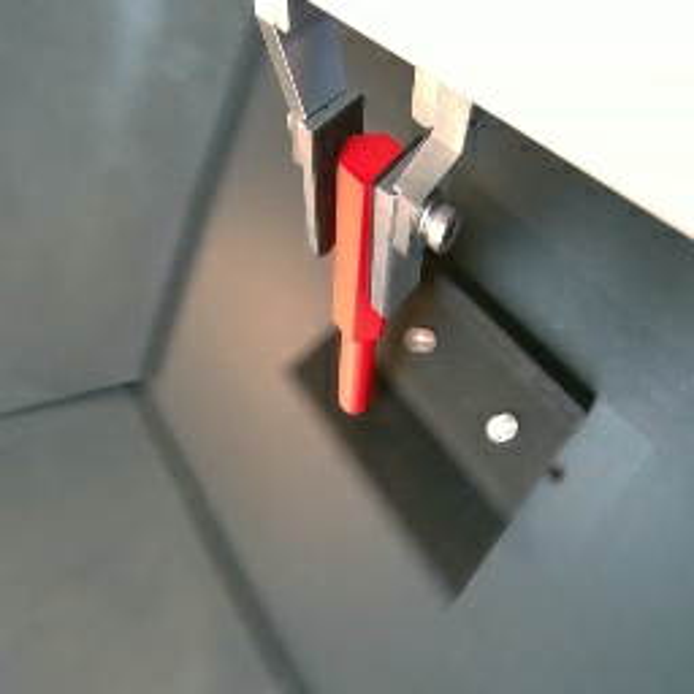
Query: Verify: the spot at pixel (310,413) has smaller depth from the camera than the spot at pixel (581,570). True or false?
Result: false
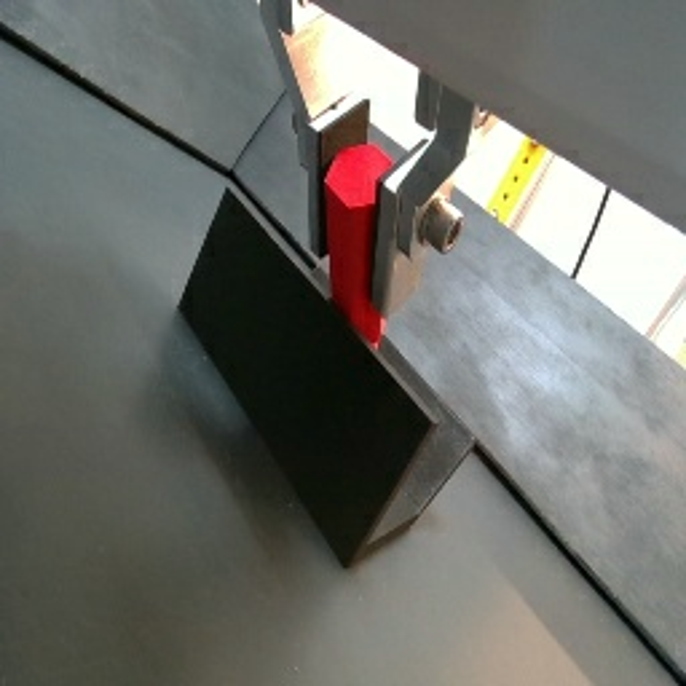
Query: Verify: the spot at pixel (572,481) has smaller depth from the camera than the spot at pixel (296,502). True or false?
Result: false
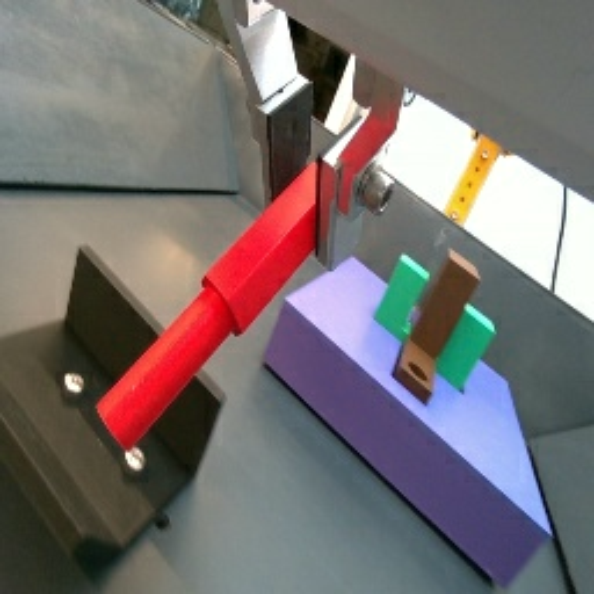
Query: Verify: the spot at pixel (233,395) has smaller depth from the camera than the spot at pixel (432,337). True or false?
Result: true
